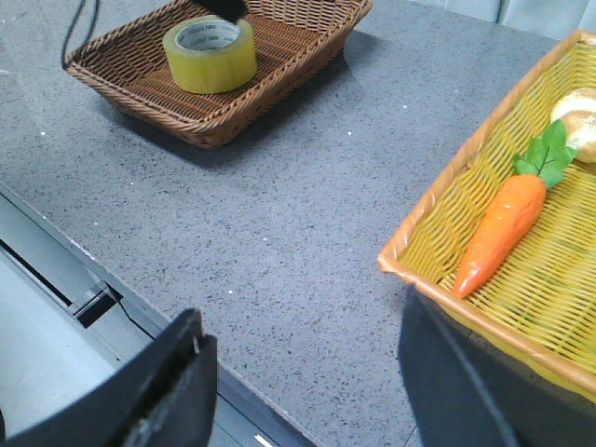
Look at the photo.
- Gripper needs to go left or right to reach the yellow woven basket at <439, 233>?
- Right, as far as I can tell.
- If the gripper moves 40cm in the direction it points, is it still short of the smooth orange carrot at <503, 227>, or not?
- nope
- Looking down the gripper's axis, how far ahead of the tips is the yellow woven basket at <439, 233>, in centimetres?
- It's 24.3cm.
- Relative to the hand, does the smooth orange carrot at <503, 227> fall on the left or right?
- Right, as far as I can tell.
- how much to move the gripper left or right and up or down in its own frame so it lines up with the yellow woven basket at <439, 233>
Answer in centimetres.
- You'd move 11.1cm right and 7.4cm down.
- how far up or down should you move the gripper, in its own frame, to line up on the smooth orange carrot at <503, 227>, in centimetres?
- Move 7.4cm down.
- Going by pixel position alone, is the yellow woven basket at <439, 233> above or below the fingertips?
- The yellow woven basket at <439, 233> appears above the fingertips in the picture.
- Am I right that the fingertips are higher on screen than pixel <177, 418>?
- Yep.
